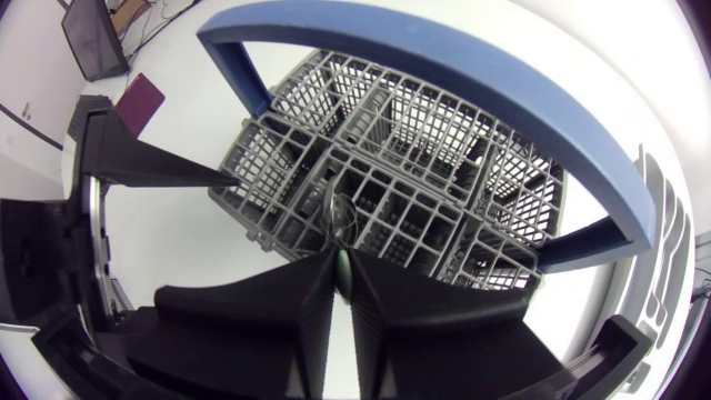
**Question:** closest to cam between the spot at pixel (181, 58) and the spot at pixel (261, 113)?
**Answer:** the spot at pixel (261, 113)

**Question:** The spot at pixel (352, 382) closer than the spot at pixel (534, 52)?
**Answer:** yes

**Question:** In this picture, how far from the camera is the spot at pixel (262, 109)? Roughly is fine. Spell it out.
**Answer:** six inches

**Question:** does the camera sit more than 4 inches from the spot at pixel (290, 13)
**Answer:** no

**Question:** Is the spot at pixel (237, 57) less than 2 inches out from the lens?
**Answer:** no

